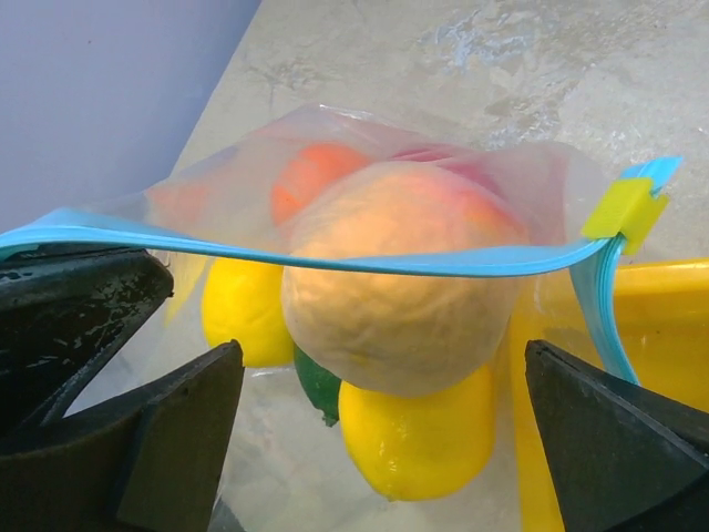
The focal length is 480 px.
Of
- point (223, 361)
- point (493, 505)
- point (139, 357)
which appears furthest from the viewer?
point (139, 357)

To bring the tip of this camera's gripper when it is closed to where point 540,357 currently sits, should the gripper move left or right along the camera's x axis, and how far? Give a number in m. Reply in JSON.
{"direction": "right", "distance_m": 0.043}

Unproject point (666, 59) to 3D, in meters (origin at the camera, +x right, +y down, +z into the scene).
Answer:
(0.162, -0.107, 0.237)

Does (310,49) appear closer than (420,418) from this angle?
No

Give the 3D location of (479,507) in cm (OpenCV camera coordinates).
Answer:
(6.6, 12.8, 24.9)

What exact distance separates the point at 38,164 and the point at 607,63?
0.43m

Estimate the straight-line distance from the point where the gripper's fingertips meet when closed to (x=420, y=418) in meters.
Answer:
0.04

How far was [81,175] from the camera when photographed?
0.44m

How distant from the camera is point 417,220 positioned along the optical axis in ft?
0.42

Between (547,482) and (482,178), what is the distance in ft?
0.56

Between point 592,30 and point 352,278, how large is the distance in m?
0.23

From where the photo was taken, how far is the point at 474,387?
7.23 inches

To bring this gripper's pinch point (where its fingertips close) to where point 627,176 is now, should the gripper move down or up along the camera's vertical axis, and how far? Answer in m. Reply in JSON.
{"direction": "up", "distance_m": 0.047}

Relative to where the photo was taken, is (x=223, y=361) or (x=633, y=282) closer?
(x=223, y=361)

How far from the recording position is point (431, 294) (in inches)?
4.97

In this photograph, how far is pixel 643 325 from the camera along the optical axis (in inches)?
8.10

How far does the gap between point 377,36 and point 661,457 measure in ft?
1.13

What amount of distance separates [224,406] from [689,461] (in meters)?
0.11

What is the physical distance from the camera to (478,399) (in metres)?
0.18

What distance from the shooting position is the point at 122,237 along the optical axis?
3.45 inches

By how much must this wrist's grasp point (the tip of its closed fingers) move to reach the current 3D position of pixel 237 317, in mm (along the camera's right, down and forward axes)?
(-72, 0, 118)

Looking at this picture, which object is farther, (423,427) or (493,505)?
(493,505)

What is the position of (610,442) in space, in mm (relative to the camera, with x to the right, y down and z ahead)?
(50, 34, 89)

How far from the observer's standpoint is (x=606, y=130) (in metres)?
0.25

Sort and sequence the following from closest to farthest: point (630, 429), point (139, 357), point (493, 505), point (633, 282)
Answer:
point (630, 429), point (633, 282), point (493, 505), point (139, 357)

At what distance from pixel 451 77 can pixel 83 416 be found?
0.29 meters

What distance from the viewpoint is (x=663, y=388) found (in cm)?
20.8
